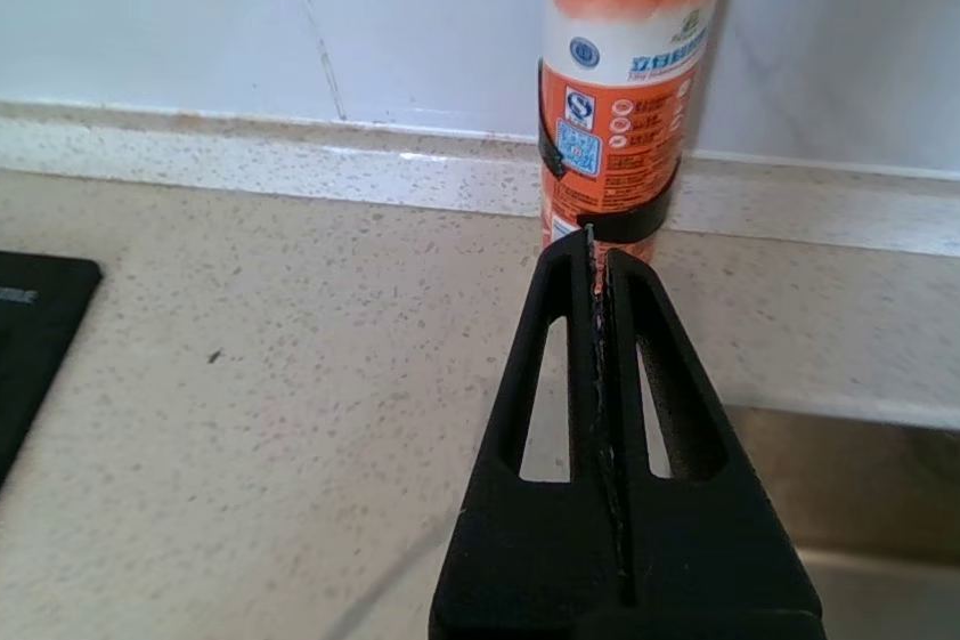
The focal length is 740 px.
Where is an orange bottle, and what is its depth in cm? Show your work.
Location: (625, 78)
Endpoints: (540, 64), (700, 67)
Apparent span = sqrt((700 - 540)^2 + (67 - 64)^2) = 160 px
Real span ≈ 5.1 cm
Depth = focal length * real span / apparent span = 740 * 5.1 / 160 = 23.6 cm
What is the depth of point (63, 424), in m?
0.326
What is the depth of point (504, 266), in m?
0.370
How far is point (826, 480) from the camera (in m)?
0.396
